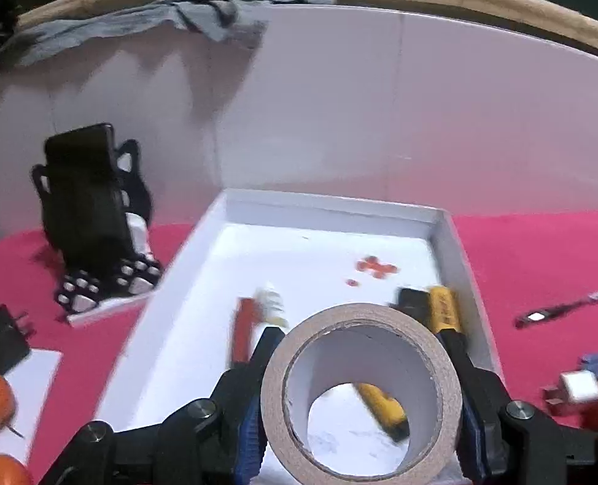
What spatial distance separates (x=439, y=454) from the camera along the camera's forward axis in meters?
0.070

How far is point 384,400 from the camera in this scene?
233 mm

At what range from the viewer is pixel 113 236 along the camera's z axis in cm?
32.1

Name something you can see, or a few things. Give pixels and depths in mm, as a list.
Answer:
- yellow utility knife [446,313]: 300 mm
- pen [562,308]: 301 mm
- white tray [338,209]: 419 mm
- cat-paw stand [93,221]: 315 mm

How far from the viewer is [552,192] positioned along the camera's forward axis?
456 mm

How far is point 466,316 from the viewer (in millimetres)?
286

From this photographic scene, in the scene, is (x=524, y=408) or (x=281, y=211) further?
(x=281, y=211)

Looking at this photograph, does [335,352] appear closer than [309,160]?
Yes

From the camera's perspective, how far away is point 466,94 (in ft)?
1.250

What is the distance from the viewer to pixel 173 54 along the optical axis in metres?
0.339

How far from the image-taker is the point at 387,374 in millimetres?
112

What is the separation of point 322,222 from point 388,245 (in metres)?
0.080

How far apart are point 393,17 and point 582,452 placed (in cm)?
39.8

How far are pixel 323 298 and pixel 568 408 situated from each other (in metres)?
0.229

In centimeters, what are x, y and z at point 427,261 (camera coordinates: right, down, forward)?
(13.5, 2.0, 38.3)

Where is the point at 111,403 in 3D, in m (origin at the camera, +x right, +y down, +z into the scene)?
(-0.125, 0.101, 0.207)

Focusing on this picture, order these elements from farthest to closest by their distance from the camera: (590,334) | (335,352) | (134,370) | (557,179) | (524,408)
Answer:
(557,179), (590,334), (134,370), (335,352), (524,408)

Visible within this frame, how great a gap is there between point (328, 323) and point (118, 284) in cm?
27.5
